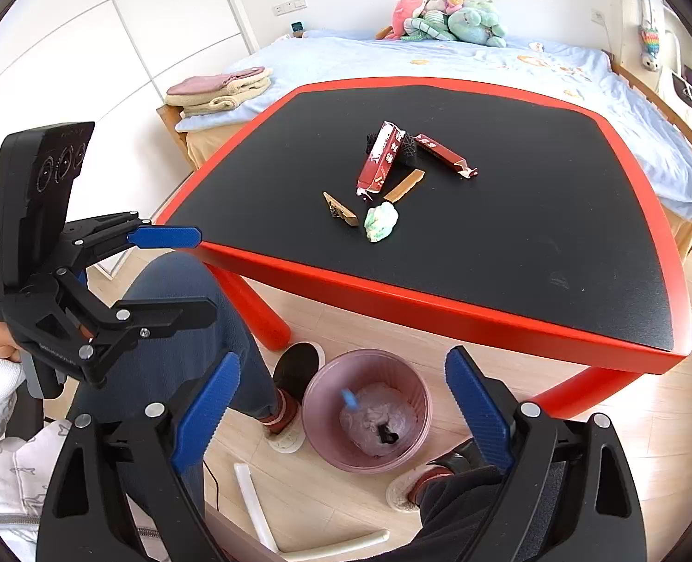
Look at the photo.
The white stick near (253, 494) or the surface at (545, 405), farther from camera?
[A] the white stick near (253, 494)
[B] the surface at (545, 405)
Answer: A
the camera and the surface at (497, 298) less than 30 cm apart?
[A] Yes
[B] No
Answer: A
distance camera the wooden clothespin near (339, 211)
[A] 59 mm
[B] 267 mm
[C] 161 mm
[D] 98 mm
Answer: B
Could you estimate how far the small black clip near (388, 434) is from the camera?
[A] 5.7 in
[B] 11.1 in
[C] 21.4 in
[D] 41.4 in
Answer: C
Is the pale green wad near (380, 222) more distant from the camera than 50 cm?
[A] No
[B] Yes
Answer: A
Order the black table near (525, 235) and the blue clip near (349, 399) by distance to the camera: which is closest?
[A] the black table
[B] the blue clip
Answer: A
